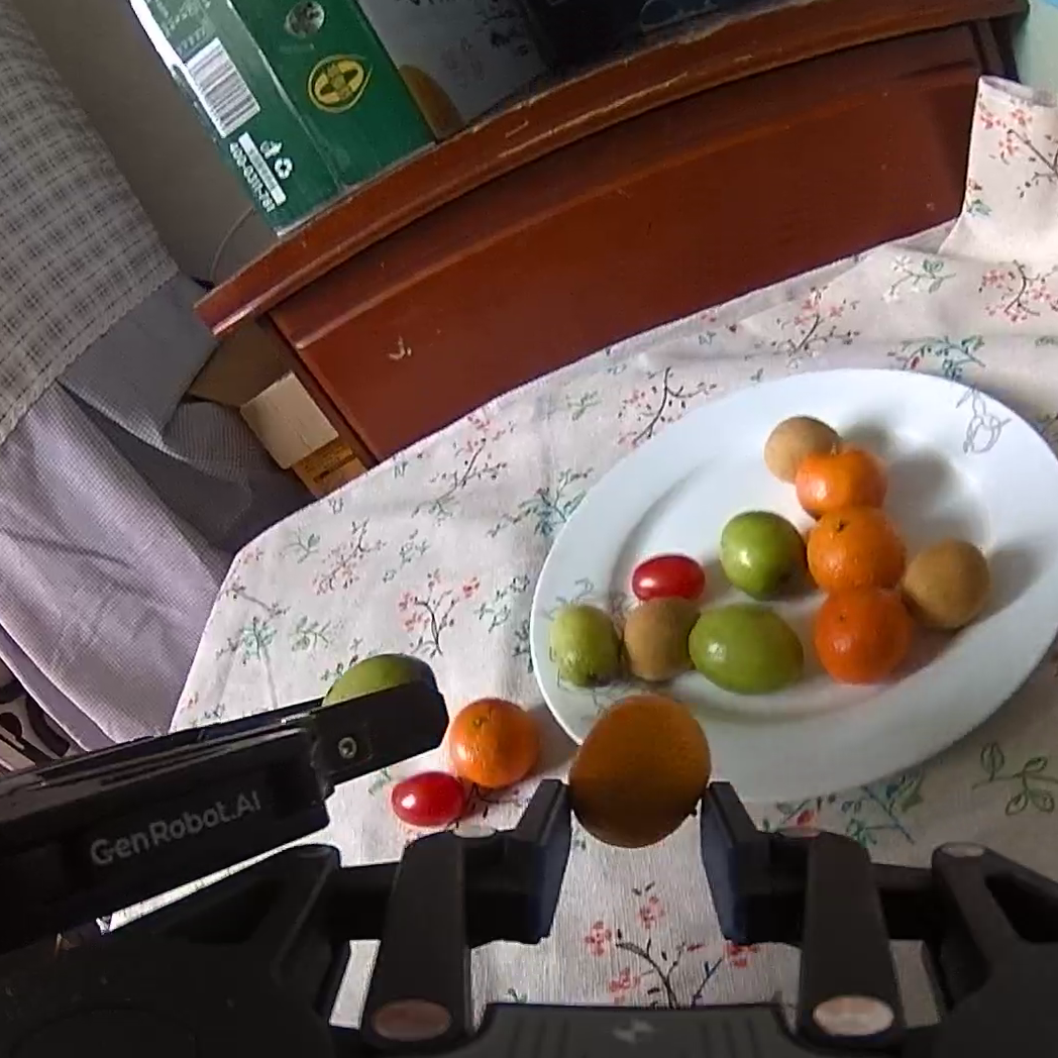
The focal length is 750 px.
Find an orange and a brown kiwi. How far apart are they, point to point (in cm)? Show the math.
Orange: at (862, 629), depth ≈ 21.0 cm
Brown kiwi: at (660, 624), depth ≈ 24.4 cm
Offset in the image plane ≈ 5.7 cm
Depth offset = 24.4 − 21.0 = 3.4 cm
Total distance = √(offset in the image plane² + depth offset²) = √(5.7² + 3.4²) = 6.6 cm
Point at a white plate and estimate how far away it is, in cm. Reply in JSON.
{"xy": [969, 469], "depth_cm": 25.5}
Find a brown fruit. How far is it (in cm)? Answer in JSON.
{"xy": [946, 578], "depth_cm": 20.8}
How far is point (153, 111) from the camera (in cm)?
54.2
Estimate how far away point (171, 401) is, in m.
0.538
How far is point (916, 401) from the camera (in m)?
0.285
